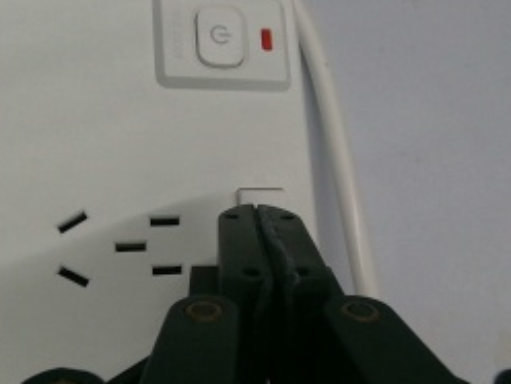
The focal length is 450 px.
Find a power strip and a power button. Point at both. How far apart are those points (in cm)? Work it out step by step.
Power strip: pixel (149, 129), depth ≈ 12.0 cm
Power button: pixel (219, 21), depth ≈ 12.7 cm
Offset in the image plane ≈ 3.7 cm
Depth offset = 12.7 - 12.0 = 0.7 cm
Distance = √(offset in the image plane² + depth offset²) = √(3.7² + 0.7²) = 3.8 cm
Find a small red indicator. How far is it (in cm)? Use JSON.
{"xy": [264, 32], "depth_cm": 13.0}
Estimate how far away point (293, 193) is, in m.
0.126
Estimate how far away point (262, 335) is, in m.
0.080
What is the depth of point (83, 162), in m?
0.116
